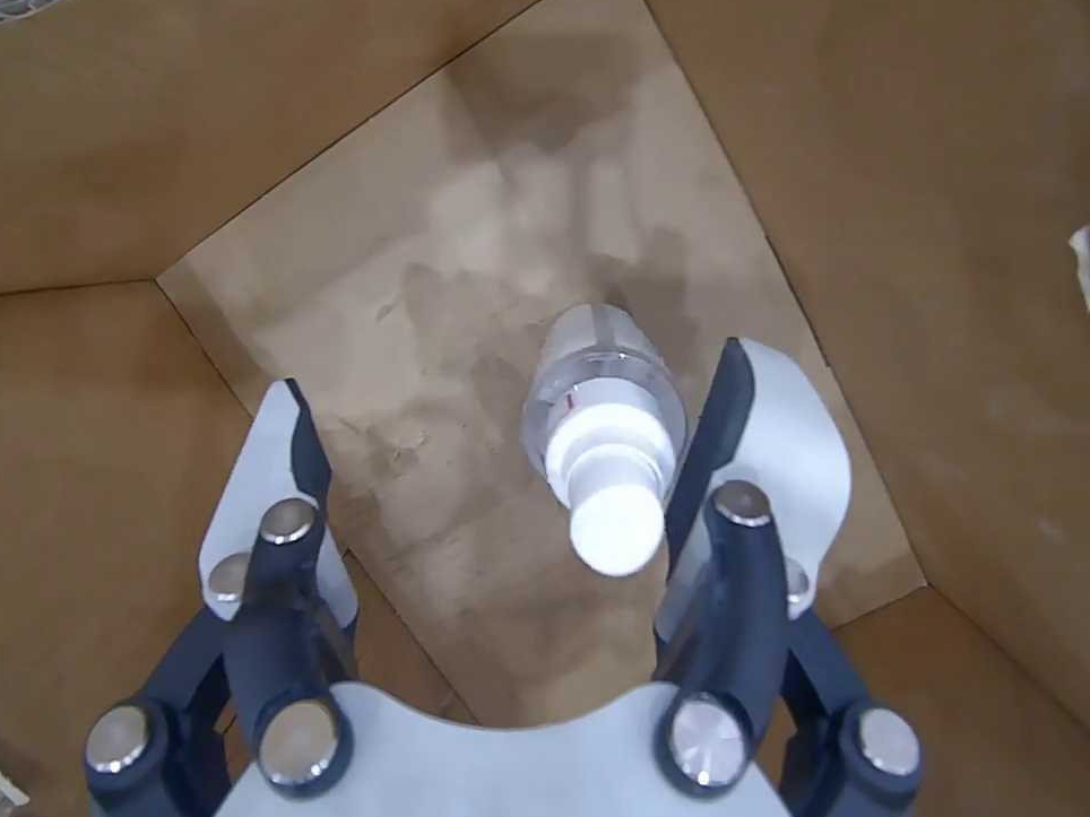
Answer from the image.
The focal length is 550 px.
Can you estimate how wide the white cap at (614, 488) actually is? 0.014 m
